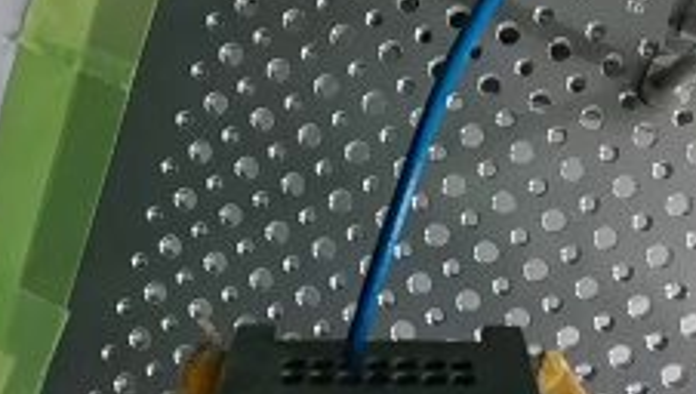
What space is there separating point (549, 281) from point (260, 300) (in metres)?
0.113

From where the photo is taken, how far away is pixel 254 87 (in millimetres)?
368

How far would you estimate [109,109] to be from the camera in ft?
1.236

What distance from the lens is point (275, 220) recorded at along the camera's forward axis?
36.5 centimetres

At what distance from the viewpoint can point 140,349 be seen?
376 millimetres

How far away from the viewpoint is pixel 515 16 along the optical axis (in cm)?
35.0

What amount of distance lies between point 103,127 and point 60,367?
3.95 inches

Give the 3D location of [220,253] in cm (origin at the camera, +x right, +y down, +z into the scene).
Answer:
(-5.1, 2.3, 37.0)

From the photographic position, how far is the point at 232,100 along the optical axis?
36.8cm

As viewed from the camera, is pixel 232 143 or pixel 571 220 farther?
pixel 232 143

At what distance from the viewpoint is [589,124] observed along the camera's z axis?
0.348 m

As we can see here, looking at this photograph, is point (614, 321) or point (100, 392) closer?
point (614, 321)

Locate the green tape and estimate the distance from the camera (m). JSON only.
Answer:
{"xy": [84, 29], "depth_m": 0.378}

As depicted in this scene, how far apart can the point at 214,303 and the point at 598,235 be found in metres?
0.152

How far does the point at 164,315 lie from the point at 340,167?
9.3 cm

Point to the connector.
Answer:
[380, 392]

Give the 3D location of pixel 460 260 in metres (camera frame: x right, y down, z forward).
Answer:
(0.043, 0.024, 0.353)

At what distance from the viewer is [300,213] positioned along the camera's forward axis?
1.194 feet
